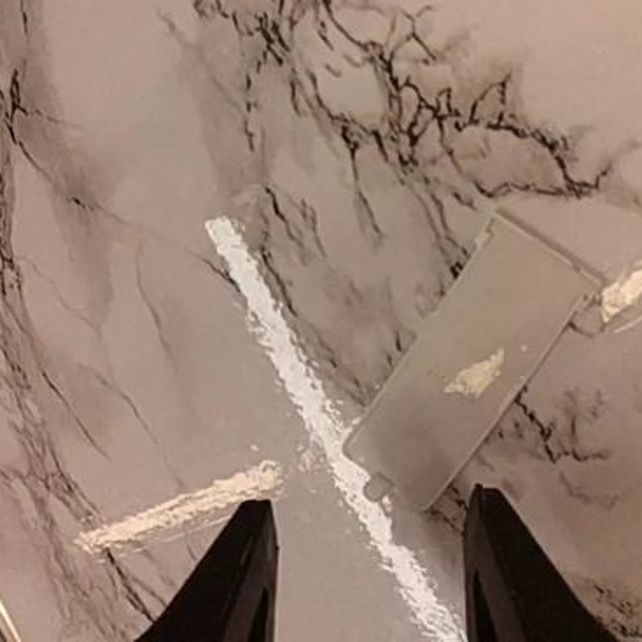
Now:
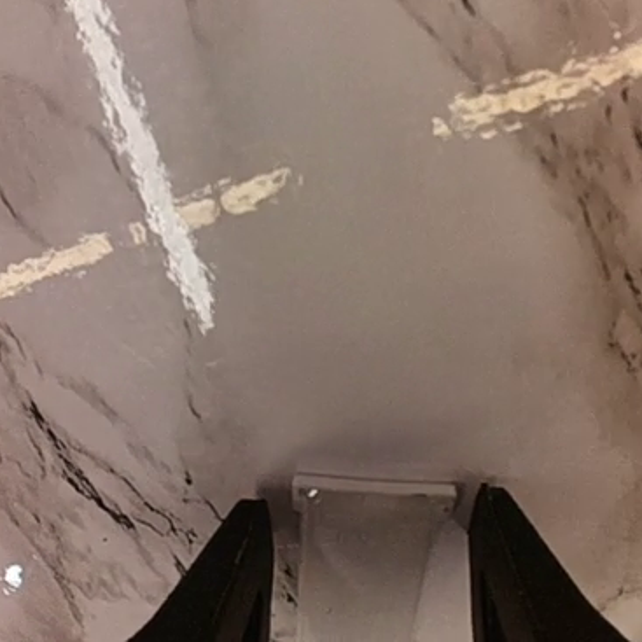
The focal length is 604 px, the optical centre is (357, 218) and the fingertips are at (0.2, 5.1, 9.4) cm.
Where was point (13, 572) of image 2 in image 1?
out of view
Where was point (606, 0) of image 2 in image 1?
[374, 288]
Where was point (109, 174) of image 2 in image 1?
[134, 419]
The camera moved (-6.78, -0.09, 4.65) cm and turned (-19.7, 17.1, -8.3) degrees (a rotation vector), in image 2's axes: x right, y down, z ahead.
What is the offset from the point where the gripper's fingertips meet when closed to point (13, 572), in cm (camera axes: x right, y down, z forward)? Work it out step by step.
Match in image 1: out of view, so can't triangulate
Depth by eye ~ 10.3 cm
Right of the camera ~ -7.7 cm
Down from the camera ~ 7.9 cm
Offset = (right, down, depth) - fingertips = (-7.7, 7.9, 10.3) - (0.2, 5.1, 9.4) = (-7.9, 2.8, 0.9) cm
If I closed now, would that point be between the fingertips? no
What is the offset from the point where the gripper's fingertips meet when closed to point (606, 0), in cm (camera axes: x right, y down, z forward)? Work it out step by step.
Match in image 1: (374, 288)
Lens distortion: significant, but it mostly cancels in the depth
With the camera's turn undone = (374, 288) rotated by (19.7, -17.1, 8.3) degrees = (192, 63)
Parallax in x = 192 - 606 = -414 px
Pixels from centre = 192 - 357 = -165 px
Depth = (focal length * move right - pixels from centre * move ahead) / parallax = (604 * (-6.78) - (-165) * 4.65) / (-414) = (-4095.12 - (-767.25)) / (-414) = -3327.87 / (-414) = 8.0 cm
Right of the camera ~ 3.7 cm
Down from the camera ~ -3.2 cm
Offset = (right, down, depth) - fingertips = (3.7, -3.2, 8.0) - (0.2, 5.1, 9.4) = (3.5, -8.3, -1.4) cm
If I closed now, would that point be between the fingertips? no
